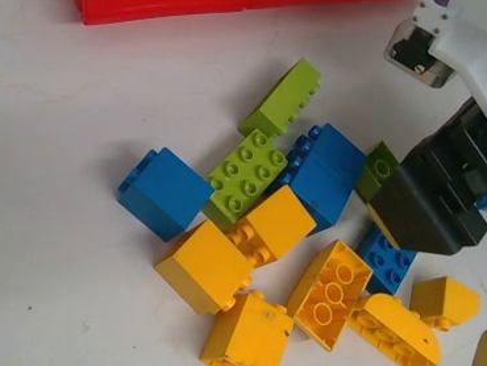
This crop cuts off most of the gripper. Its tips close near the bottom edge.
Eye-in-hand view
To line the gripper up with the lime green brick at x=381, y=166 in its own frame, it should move 4.9 inches right and 3.5 inches down.
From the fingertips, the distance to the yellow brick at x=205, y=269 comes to 7.2 inches.
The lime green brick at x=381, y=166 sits 12.2 inches from the gripper's fingertips.
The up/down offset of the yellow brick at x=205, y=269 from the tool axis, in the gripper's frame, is 3.8 inches down.
